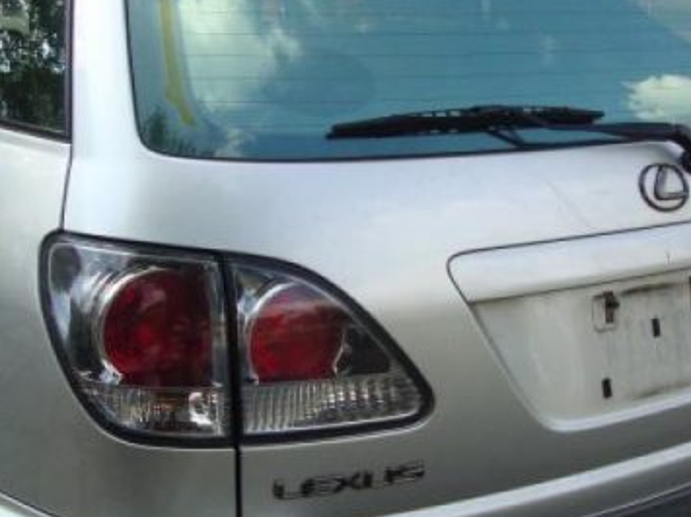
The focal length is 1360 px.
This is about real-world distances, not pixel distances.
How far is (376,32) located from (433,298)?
0.51 meters

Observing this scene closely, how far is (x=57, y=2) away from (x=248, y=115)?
0.40m

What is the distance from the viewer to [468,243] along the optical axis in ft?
6.78

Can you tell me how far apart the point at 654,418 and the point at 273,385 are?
707 mm

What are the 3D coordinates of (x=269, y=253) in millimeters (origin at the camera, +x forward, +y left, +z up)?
(1949, 109, 7)

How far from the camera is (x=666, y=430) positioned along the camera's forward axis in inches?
90.7

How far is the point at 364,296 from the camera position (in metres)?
1.98

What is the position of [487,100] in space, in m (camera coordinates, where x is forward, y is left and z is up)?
(2.30, -0.24, 0.27)

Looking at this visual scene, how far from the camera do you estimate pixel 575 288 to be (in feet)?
7.07

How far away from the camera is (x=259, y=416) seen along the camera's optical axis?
6.39 feet

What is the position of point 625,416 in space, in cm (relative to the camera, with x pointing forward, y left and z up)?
(224, -46, -26)

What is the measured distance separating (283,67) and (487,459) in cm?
69

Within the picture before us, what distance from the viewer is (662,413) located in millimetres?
2287

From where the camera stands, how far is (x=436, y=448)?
2.04 meters

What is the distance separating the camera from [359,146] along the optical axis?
211cm

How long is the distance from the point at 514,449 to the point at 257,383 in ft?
1.43

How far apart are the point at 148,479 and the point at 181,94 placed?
58 cm

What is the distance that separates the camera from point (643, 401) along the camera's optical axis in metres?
2.27
